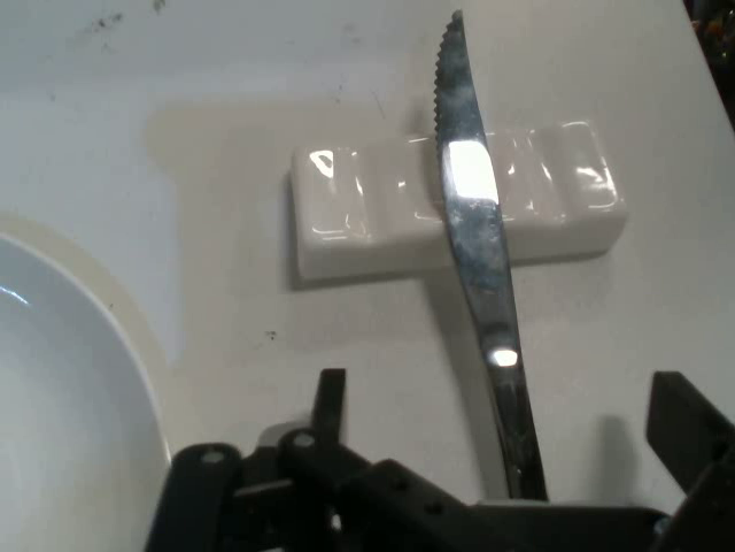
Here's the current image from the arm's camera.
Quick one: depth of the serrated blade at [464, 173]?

Approximately 0.201 meters.

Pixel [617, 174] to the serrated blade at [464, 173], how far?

Approximately 0.063 meters.

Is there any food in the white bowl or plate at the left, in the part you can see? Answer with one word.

No

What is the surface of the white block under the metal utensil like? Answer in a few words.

Glossy, with wavy ridges

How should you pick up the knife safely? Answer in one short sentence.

Grip it by the handle and keep the cutting edge away from people.

